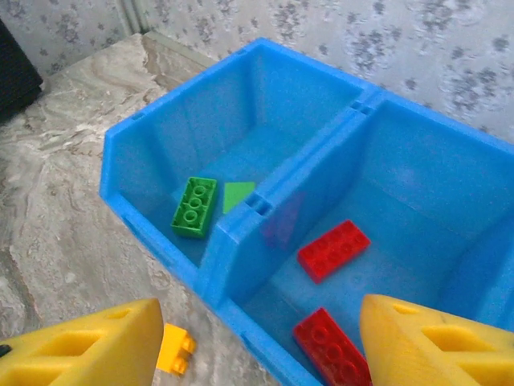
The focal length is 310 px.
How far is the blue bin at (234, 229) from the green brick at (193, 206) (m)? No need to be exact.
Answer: 0.14m
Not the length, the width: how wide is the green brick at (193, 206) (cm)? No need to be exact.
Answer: 4cm
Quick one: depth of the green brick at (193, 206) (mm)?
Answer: 335mm
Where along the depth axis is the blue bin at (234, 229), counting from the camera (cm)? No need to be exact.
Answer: 21cm
